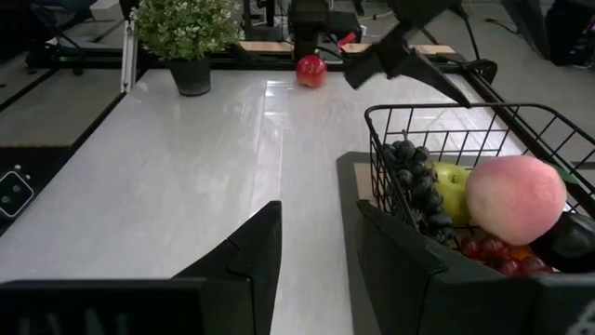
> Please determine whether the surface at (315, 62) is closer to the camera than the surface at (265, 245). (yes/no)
no
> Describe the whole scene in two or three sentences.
A robot gripper's black fingers reach over a pale, shiny tabletop, with another dark mechanical part visible above the table. On the right is a container of assorted fruit, while a leafy plant and a round red object sit toward the far end. Dark equipment and cables can be seen in the background.
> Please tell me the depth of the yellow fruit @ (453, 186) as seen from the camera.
324 millimeters
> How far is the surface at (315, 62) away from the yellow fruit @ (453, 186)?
369 millimeters
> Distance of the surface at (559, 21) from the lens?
2439 millimeters
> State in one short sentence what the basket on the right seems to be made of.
The basket seems to be made of black metal wire.
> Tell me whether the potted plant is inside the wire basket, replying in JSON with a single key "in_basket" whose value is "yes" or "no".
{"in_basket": "no"}
